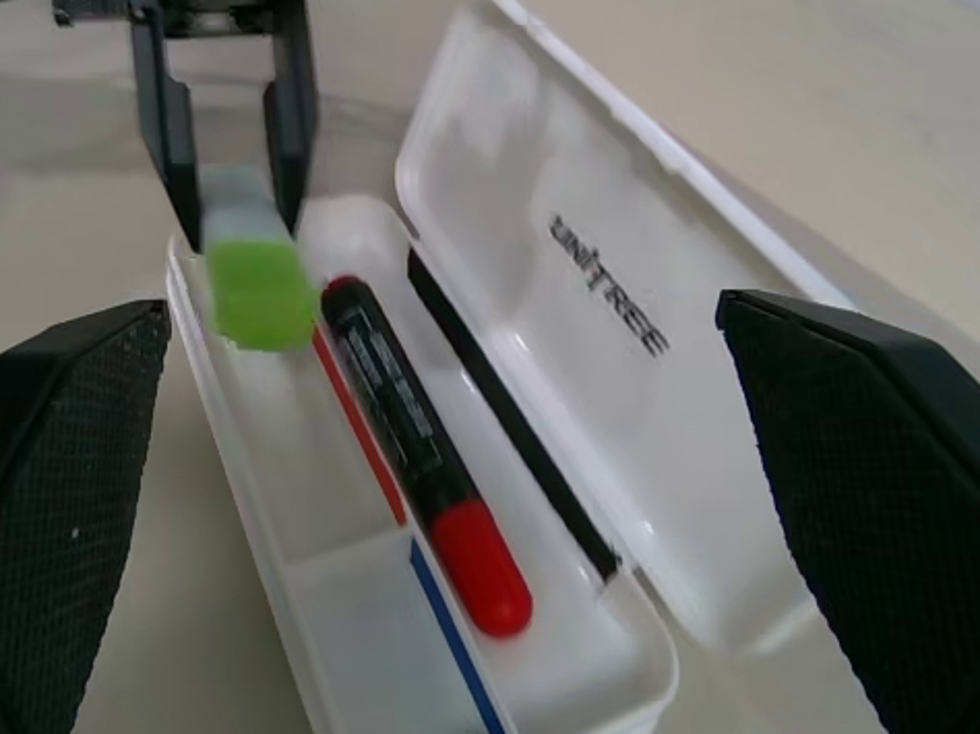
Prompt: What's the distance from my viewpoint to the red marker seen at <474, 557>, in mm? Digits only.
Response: 212

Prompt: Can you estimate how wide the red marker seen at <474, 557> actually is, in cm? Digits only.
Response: 1.7

